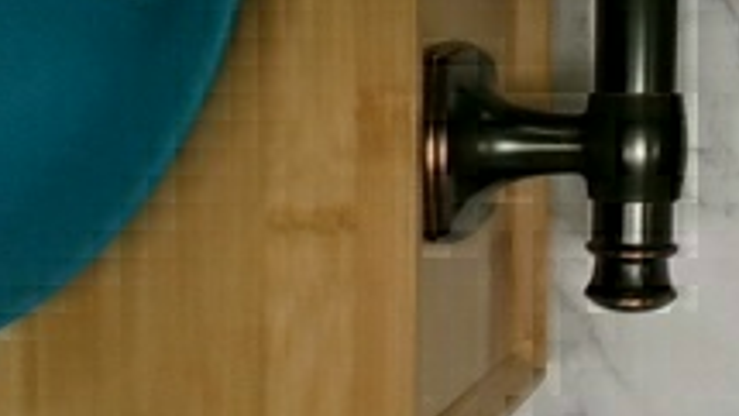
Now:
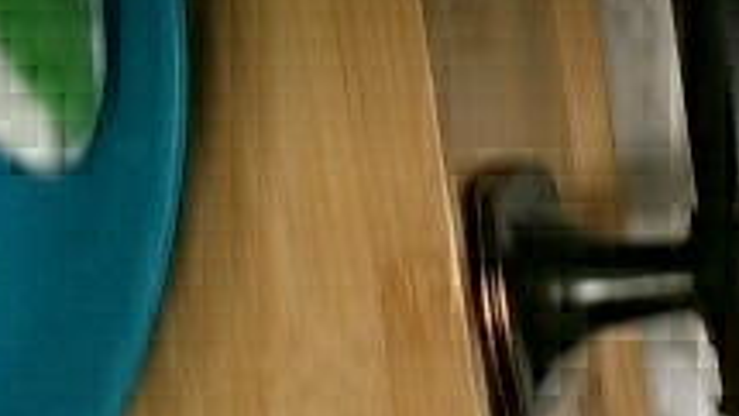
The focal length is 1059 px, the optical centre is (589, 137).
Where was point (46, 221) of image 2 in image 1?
[126, 25]
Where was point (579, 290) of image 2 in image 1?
[499, 141]
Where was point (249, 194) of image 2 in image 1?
[273, 28]
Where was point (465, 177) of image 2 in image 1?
[429, 44]
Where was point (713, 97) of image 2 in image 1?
[616, 15]
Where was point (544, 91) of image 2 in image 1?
[496, 2]
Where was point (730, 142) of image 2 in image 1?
[622, 48]
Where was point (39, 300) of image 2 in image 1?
[112, 82]
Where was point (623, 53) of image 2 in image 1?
out of view
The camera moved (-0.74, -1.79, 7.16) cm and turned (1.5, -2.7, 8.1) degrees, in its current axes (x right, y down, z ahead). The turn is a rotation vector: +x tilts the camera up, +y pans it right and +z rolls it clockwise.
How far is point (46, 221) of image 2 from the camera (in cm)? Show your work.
In image 1: (126, 25)
Lens distortion: small
With the camera's turn undone = (126, 25) rotated by (-1.5, 2.7, -8.1) degrees = (176, 116)
Disparity in x = 176 - 46 = 130 px
Pixels from centre = 176 - 589 = -413 px
Depth = (focal length × move right - pixels from centre × move ahead) / disparity = (1059 × (-0.74) - (-413) × 7.16) / 130 = (-783.66 - (-2957.08)) / 130 = 2173.42 / 130 = 16.7 cm
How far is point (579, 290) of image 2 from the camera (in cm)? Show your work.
In image 1: (499, 141)
Lens distortion: small
With the camera's turn undone = (499, 141) rotated by (-1.5, 2.7, -8.1) degrees = (552, 178)
Disparity in y = 178 - 290 = -112 px
Pixels from centre = 178 - 137 = 41 px
Depth = (focal length × move down - pixels from centre × move ahead) / disparity = (1059 × (-1.79) - 41 × 7.16) / (-112) = (-1895.61 - 293.56) / (-112) = -2189.17 / (-112) = 19.5 cm
